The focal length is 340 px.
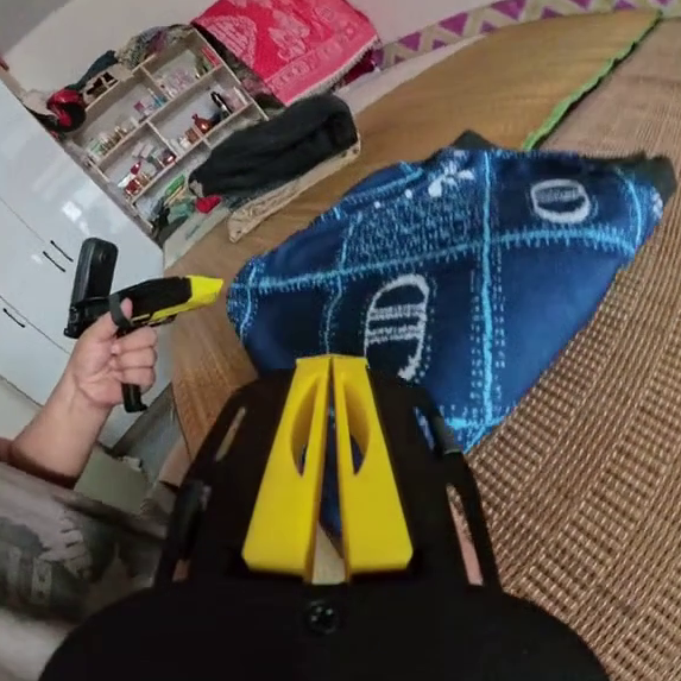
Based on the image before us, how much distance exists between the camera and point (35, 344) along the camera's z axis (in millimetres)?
2049

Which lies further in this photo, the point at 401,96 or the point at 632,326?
the point at 401,96

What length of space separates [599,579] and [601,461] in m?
0.085

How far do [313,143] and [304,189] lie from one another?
14.3cm

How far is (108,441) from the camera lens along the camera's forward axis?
259.6 centimetres

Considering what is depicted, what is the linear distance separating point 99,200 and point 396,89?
2.099 meters

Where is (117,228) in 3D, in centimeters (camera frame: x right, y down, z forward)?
(-164.8, -84.9, 211.4)

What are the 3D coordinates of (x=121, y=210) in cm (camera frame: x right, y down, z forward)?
(-162.2, -98.7, 211.6)

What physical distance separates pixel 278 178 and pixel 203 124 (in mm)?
2349

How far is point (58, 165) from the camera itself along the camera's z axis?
1710mm

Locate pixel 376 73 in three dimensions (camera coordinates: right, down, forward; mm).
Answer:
(306, -2288, 2376)

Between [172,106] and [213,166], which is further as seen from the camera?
[172,106]

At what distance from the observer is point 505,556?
192 millimetres

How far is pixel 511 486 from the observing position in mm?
221

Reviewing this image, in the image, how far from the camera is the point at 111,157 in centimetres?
227.6

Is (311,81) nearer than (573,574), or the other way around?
(573,574)

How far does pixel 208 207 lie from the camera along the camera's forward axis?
83.24 inches

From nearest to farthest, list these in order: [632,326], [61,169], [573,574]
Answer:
[573,574]
[632,326]
[61,169]

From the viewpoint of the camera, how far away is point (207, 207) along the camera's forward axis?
6.967 ft

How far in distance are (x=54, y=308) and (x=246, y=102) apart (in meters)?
2.327

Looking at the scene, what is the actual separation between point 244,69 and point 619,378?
321.9 cm

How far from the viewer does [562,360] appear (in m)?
0.258

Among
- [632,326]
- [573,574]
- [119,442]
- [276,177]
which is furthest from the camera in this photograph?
[119,442]
